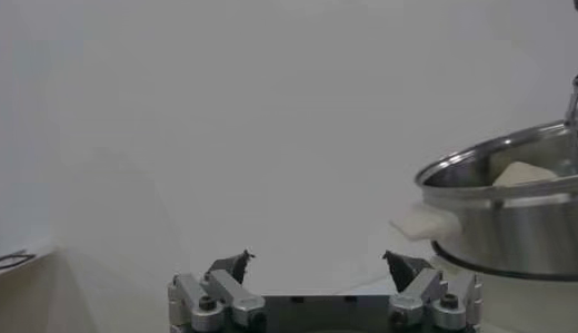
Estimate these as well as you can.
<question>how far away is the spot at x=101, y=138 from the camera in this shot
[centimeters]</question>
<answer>It's 72.0 cm away.</answer>
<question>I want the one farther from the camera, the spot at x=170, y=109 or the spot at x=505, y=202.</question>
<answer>I'd go with the spot at x=170, y=109.</answer>
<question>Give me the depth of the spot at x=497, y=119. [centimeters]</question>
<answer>Roughly 69.2 cm from the viewpoint.</answer>
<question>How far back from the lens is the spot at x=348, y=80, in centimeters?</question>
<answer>The depth is 69.8 cm.</answer>
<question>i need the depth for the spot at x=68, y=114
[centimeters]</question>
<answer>The spot at x=68, y=114 sits about 71.9 cm away.</answer>
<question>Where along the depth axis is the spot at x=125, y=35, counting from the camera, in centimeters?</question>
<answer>The camera is 70.6 cm from the spot at x=125, y=35.</answer>
